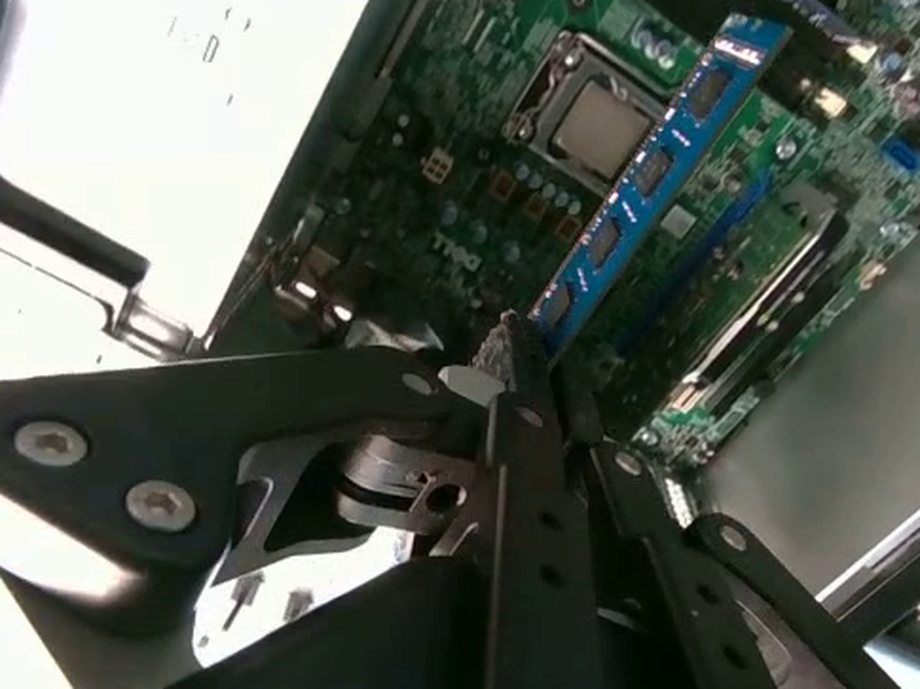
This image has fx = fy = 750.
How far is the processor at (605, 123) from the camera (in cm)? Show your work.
Real size: about 3.1 cm
Endpoints: (580, 164), (620, 100)
Size in the image = sqrt((620 - 580)^2 + (164 - 100)^2) = 75 px
Depth = focal length * real size / size in the image = 750 * 3.1 / 75 = 31.0 cm
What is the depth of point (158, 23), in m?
0.19
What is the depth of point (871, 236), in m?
0.35
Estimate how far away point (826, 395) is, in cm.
36.3
